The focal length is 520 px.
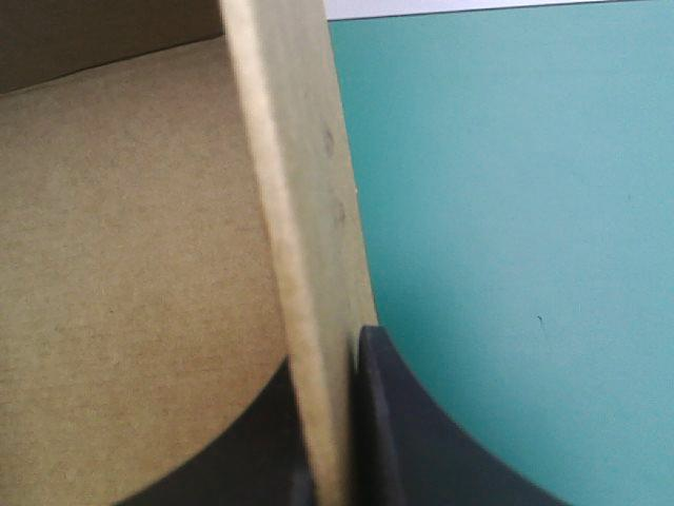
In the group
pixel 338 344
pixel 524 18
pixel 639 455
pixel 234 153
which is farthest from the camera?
pixel 524 18

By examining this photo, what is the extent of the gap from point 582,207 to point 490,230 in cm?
5.4

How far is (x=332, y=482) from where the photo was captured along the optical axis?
72 mm

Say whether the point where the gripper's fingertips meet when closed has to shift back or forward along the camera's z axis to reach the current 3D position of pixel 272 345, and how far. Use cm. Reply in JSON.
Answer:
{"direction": "forward", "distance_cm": 3.8}

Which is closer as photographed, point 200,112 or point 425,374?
point 200,112

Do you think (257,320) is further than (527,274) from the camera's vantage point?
No

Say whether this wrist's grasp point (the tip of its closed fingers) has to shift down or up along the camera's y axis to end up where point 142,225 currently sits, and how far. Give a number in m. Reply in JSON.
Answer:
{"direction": "up", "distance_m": 0.033}

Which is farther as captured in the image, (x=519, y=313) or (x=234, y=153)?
(x=519, y=313)

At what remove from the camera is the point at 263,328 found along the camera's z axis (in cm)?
16.0

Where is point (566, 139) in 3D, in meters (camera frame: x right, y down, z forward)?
(0.143, -0.055, 0.327)

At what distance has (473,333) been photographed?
30.4 centimetres

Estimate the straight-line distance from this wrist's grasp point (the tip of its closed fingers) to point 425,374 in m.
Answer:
0.197

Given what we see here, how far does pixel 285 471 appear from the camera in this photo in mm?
66

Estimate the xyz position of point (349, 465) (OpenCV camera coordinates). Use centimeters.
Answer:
(0.2, 3.6, 8.0)

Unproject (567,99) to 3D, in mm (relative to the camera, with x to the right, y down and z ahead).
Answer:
(148, -82, 336)

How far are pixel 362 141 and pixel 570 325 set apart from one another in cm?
18.1

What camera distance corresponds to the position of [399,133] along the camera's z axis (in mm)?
367

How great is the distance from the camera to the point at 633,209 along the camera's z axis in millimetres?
300

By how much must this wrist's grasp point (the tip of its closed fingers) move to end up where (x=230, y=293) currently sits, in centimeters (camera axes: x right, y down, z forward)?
(-3.4, -1.2, 3.9)

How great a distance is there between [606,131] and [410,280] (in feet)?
0.492

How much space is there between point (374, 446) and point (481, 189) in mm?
272

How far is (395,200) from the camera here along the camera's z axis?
1.152 ft

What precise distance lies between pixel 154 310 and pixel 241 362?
32mm

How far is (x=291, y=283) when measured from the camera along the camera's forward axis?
0.067 metres

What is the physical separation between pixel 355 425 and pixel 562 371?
0.226 metres

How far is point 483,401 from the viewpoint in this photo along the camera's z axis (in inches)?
11.41

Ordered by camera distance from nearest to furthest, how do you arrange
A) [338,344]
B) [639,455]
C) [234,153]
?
[338,344] → [234,153] → [639,455]
